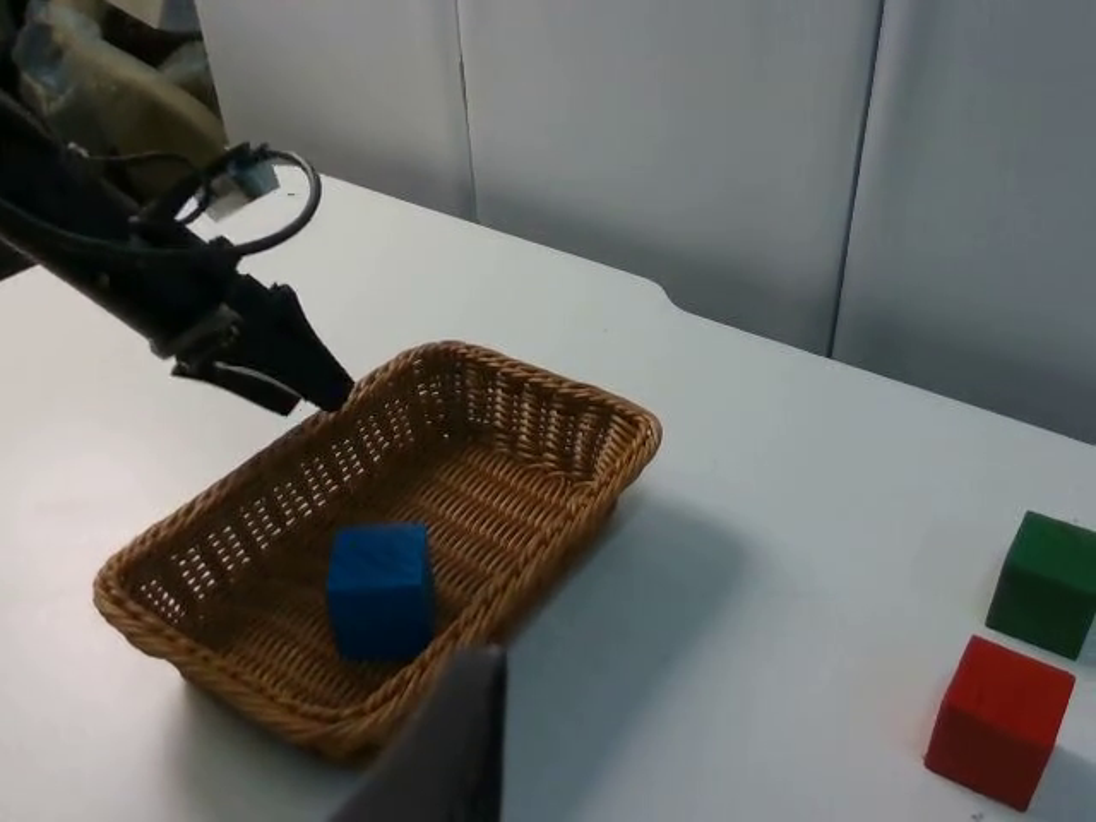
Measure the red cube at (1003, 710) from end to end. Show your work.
Physical size: about 6.7 cm
Opposite edges: (972, 789), (1025, 657)
Size in pixels = sqrt((1025 - 972)^2 + (789 - 657)^2) = 142 px
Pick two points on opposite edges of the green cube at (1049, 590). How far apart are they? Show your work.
Physical size: about 6.7 cm
Opposite edges: (1031, 642), (1072, 526)
Size in pixels = sqrt((1072 - 1031)^2 + (642 - 526)^2) = 123 px
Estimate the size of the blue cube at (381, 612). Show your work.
Physical size: about 7.1 cm
Opposite edges: (381, 526), (381, 660)
Size in pixels = 660 - 526 = 134 px
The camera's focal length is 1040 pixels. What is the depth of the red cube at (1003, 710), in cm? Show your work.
Distance from the camera = focal length * physical size / size in pixels = 1040 * 6.7 / 142 = 49.1 cm
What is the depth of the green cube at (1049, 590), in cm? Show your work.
Distance from the camera = focal length * physical size / size in pixels = 1040 * 6.7 / 123 = 56.7 cm
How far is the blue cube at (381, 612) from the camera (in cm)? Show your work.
Distance from the camera = focal length * physical size / size in pixels = 1040 * 7.1 / 134 = 55.1 cm
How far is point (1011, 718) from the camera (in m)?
0.476
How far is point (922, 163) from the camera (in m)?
0.753
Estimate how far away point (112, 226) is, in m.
0.507
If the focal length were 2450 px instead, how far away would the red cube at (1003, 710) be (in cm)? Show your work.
Distance from the camera = focal length * physical size / size in pixels = 2450 * 6.7 / 142 = 115.6 cm
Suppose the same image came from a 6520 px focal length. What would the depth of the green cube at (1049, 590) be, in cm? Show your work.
Distance from the camera = focal length * physical size / size in pixels = 6520 * 6.7 / 123 = 355.2 cm
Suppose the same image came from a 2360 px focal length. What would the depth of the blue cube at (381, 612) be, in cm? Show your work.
Distance from the camera = focal length * physical size / size in pixels = 2360 * 7.1 / 134 = 125.0 cm
